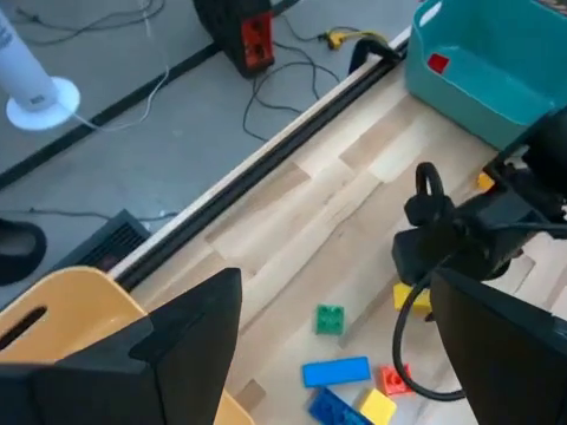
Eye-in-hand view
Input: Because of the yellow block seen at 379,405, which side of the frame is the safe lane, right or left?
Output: Left.
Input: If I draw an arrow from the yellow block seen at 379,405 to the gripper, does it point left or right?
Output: Left.
